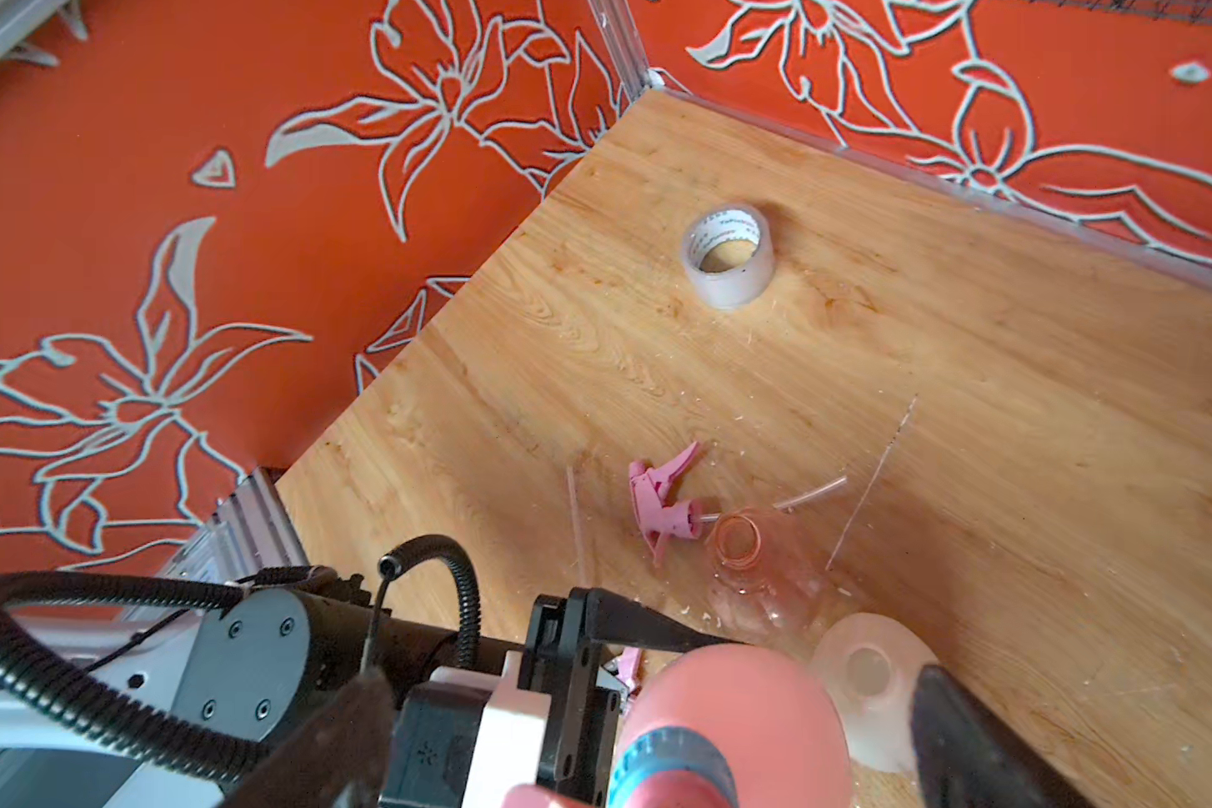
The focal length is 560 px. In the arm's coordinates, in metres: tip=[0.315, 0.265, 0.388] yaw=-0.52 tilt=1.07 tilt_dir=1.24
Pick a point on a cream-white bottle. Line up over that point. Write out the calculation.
Cream-white bottle: at (866, 680)
Spot straight below the gripper: (823, 751)
Error right in the picture: about 0.035 m
Error up in the picture: about 0.025 m
Picture right, in the arm's axes = (cos(yaw), sin(yaw)) = (cos(-0.52), sin(-0.52)) = (0.868, -0.497)
Picture up, in the arm's axes = (-sin(yaw), cos(yaw)) = (0.497, 0.868)
Move = error right * picture right + error up * picture up = 0.035 * (0.868, -0.497) + 0.025 * (0.497, 0.868) = (0.043, 0.004) m
New position = tip + move = (0.315, 0.265) + (0.043, 0.004) = (0.358, 0.269) m
Distance to move = sqrt(0.043^2 + 0.004^2) = 0.043 m
Lined up before the move (within 0.02 m)? 0.043 >= 0.02, so no
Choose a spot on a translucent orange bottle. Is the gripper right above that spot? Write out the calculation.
Translucent orange bottle: at (763, 566)
Spot straight below the gripper: (823, 751)
Error right in the picture: about -0.014 m
Error up in the picture: about 0.089 m
Picture right, in the arm's axes = (cos(yaw), sin(yaw)) = (cos(-0.52), sin(-0.52)) = (0.868, -0.497)
Picture up, in the arm's axes = (-sin(yaw), cos(yaw)) = (0.497, 0.868)
Move = error right * picture right + error up * picture up = -0.014 * (0.868, -0.497) + 0.089 * (0.497, 0.868) = (0.032, 0.084) m
New position = tip + move = (0.315, 0.265) + (0.032, 0.084) = (0.347, 0.349) m
Distance to move = sqrt(0.032^2 + 0.084^2) = 0.090 m
Lined up (within 0.02 m)? 0.090 >= 0.02, so no
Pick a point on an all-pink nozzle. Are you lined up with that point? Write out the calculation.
All-pink nozzle: at (663, 502)
Spot straight below the gripper: (823, 751)
Error right in the picture: about -0.113 m
Error up in the picture: about 0.176 m
Picture right, in the arm's axes = (cos(yaw), sin(yaw)) = (cos(-0.52), sin(-0.52)) = (0.868, -0.497)
Picture up, in the arm's axes = (-sin(yaw), cos(yaw)) = (0.497, 0.868)
Move = error right * picture right + error up * picture up = -0.113 * (0.868, -0.497) + 0.176 * (0.497, 0.868) = (-0.011, 0.209) m
New position = tip + move = (0.315, 0.265) + (-0.011, 0.209) = (0.304, 0.474) m
Distance to move = sqrt((-0.011)^2 + 0.209^2) = 0.209 m
Lined up (within 0.02 m)? 0.209 >= 0.02, so no
